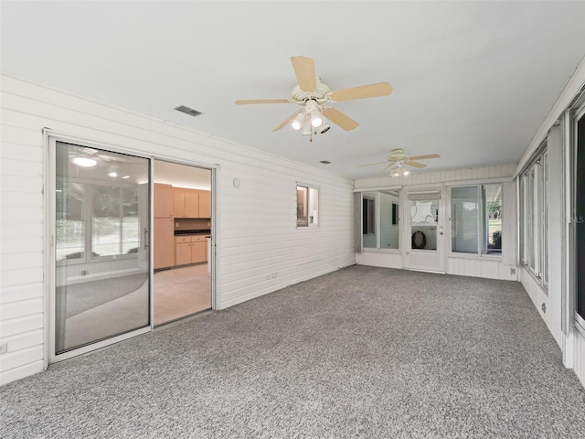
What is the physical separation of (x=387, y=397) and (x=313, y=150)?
153 inches

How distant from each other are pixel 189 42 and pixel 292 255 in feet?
14.4

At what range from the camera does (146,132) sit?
3.38 m

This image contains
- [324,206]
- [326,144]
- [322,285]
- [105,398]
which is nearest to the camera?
[105,398]

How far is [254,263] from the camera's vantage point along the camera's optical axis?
4.88 meters

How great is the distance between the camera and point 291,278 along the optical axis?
5.79 m

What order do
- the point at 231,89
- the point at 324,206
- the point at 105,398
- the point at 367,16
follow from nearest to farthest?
the point at 367,16 → the point at 105,398 → the point at 231,89 → the point at 324,206

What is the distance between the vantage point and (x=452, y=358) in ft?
8.93

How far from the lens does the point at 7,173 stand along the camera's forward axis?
7.77 ft

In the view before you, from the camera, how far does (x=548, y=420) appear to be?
6.17 ft

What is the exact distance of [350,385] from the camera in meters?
2.27

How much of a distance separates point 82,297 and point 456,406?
346cm

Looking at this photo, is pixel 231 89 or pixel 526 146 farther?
pixel 526 146

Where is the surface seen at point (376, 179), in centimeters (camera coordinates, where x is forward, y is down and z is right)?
(809, -114, 239)

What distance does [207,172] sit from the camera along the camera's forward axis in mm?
7066

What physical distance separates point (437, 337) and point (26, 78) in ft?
15.6

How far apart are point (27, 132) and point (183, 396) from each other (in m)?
2.61

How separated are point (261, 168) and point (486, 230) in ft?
17.8

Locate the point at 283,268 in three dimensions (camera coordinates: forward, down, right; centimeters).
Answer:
(559, 97, -17)

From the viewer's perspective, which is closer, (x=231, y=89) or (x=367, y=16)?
(x=367, y=16)

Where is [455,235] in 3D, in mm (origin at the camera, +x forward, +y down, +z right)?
(7000, 396, 4036)

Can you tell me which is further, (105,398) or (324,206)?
(324,206)

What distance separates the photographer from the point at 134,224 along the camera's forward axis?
3301 millimetres
